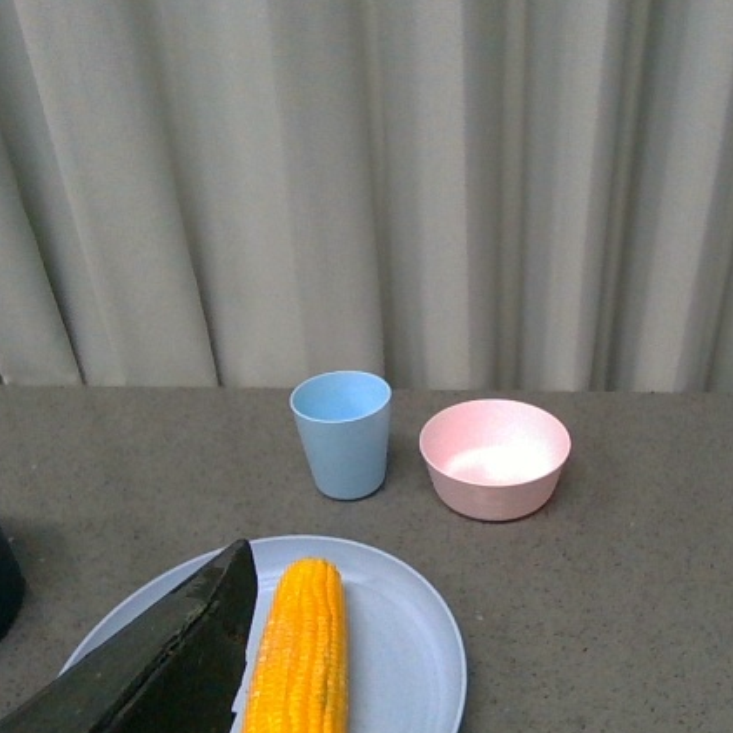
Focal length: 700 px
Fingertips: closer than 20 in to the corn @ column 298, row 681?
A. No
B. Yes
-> B.
